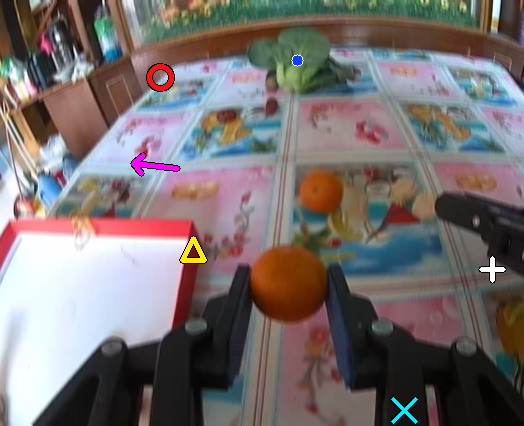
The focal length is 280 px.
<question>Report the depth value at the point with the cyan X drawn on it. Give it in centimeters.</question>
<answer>About 4.6cm</answer>
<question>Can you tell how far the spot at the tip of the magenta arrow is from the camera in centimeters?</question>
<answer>About 34.2cm</answer>
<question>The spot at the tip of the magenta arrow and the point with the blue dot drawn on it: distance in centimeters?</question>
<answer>About 27.3cm</answer>
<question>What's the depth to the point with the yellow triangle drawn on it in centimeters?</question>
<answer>About 21.2cm</answer>
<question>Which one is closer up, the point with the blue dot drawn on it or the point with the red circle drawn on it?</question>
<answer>The point with the blue dot drawn on it</answer>
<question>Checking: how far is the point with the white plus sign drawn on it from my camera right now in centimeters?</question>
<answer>About 16.6cm</answer>
